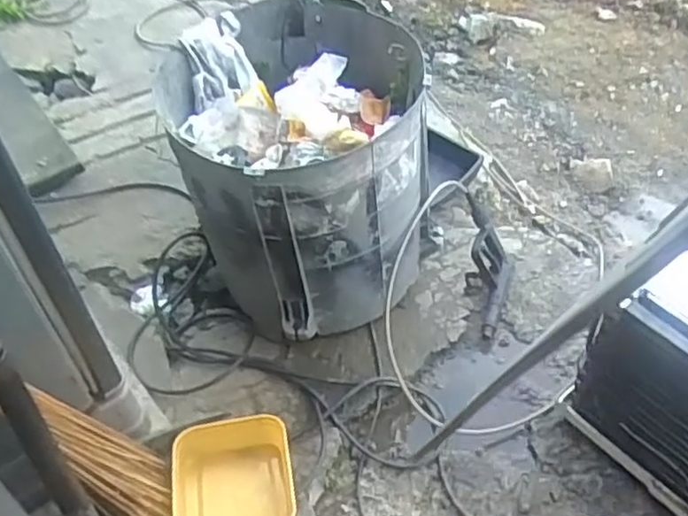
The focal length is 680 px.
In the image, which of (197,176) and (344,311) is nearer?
(197,176)

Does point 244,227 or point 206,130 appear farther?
point 206,130

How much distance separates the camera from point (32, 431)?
0.76 m

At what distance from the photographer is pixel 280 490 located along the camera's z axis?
1.03 metres

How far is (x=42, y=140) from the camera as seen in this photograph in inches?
68.76

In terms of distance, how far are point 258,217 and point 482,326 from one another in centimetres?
58.1

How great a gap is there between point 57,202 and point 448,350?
38.23 inches

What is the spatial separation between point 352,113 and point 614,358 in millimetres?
684

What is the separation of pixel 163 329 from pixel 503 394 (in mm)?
712

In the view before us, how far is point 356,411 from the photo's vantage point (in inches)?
53.40

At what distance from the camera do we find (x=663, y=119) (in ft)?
7.66

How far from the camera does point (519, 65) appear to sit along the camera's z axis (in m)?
2.58

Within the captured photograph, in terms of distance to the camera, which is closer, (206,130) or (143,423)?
(143,423)

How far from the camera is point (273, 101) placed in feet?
4.61

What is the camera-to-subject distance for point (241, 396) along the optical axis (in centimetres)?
138.6

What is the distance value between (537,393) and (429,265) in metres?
0.39

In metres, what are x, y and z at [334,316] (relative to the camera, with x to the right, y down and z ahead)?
(-0.016, 0.118, 1.389)

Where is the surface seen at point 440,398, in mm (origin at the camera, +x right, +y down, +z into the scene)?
(198, 288, 1372)

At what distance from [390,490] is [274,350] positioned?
38.9 cm

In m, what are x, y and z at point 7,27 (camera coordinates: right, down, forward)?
(-0.949, -0.660, 2.159)

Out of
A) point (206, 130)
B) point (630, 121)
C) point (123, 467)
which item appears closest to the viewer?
point (123, 467)

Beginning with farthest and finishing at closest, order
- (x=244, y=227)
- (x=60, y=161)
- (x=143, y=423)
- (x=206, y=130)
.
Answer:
(x=60, y=161) > (x=206, y=130) > (x=244, y=227) > (x=143, y=423)

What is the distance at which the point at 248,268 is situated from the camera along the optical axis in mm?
1347
